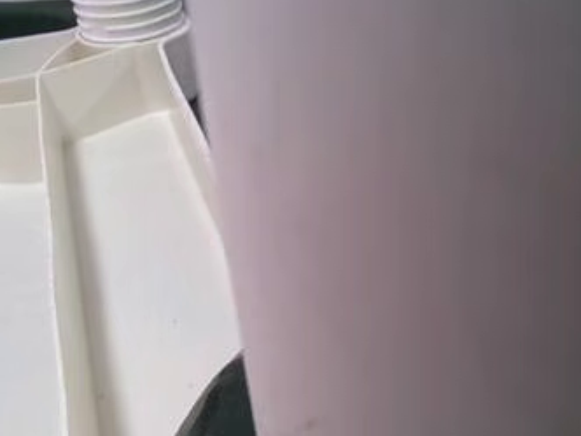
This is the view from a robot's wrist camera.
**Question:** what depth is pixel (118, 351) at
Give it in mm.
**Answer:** It's 214 millimetres away.

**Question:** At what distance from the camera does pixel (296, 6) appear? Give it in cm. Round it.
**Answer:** Somewhere near 5 centimetres.

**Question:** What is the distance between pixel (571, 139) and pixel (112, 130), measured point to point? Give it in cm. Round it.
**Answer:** About 31 centimetres apart.

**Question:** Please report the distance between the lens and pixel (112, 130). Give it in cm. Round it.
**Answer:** That's 33 centimetres.

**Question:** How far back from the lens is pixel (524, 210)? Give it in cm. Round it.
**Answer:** The camera is 5 centimetres from pixel (524, 210).

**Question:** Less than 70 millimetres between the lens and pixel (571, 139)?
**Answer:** Yes.

